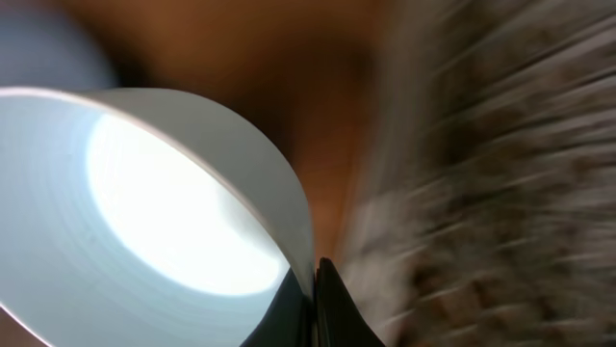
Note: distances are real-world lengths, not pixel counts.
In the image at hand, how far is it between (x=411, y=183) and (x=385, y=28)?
134mm

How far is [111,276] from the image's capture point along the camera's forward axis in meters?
0.152

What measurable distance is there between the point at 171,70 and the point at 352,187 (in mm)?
178

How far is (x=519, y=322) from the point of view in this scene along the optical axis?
0.254 m

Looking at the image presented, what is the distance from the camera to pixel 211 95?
0.257 metres

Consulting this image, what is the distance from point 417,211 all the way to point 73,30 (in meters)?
0.315

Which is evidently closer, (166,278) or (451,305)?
(166,278)

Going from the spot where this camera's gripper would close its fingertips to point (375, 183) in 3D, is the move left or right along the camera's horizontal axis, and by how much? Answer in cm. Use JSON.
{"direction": "right", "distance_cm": 5.9}

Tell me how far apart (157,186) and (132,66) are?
0.516 ft

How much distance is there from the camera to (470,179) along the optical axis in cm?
25.9

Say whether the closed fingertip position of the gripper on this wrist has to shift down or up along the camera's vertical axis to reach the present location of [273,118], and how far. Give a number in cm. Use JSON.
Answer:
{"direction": "up", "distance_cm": 7.9}

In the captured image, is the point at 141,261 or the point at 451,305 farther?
the point at 451,305

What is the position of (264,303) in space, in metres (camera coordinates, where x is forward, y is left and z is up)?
(0.152, 0.020, -0.064)

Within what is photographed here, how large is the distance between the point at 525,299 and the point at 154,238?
0.934 ft

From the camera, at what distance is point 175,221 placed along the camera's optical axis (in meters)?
0.155

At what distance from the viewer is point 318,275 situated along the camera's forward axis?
8.6cm

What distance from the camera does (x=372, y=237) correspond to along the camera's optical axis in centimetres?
25.7

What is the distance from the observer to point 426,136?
0.856 ft

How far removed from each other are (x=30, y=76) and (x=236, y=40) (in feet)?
0.541

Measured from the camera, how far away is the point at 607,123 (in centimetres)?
25.4

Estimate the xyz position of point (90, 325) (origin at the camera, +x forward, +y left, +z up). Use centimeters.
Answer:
(14.2, 9.8, -7.0)

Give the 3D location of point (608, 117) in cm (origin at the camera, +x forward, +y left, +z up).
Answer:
(25.3, -24.8, 4.5)

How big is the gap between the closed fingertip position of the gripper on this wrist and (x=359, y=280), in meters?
0.173

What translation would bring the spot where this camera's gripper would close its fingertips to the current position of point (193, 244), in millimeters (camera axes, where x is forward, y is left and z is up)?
(63, 56, -2)
